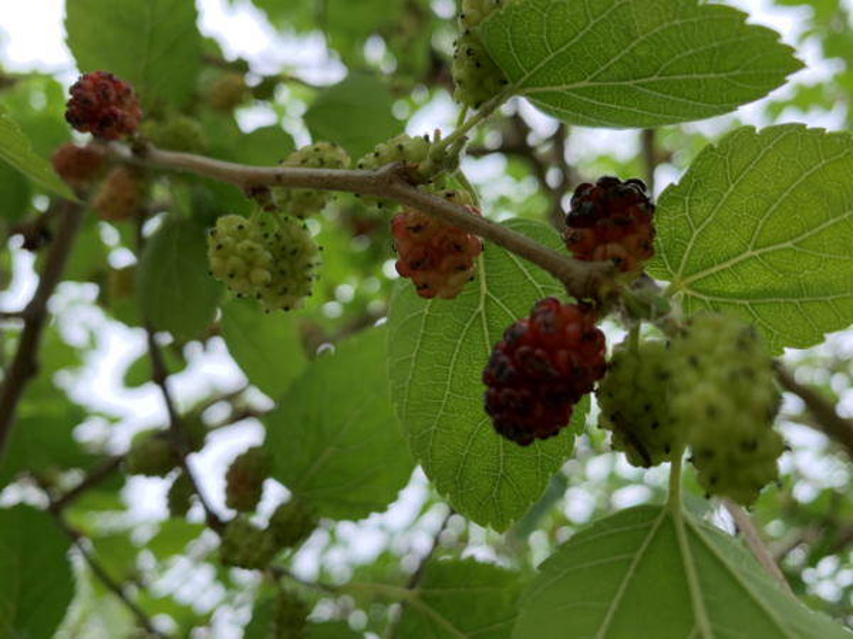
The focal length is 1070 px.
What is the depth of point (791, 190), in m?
0.154
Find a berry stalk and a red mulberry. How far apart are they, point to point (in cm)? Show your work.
Berry stalk: pixel (398, 192), depth: about 14.8 cm
Red mulberry: pixel (543, 369), depth: about 13.0 cm
Difference in the image plane: about 3.0 cm
Depth difference = 14.8 - 13.0 = 1.8 cm
Total distance = sqrt(difference in the image plane^2 + depth difference^2) = sqrt(3.0^2 + 1.8^2) = 3.5 cm
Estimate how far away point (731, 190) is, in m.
0.157
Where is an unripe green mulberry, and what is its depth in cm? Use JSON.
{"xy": [727, 405], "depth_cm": 11.9}
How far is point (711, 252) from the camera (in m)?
0.160
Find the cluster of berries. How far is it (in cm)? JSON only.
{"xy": [639, 372], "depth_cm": 14.0}
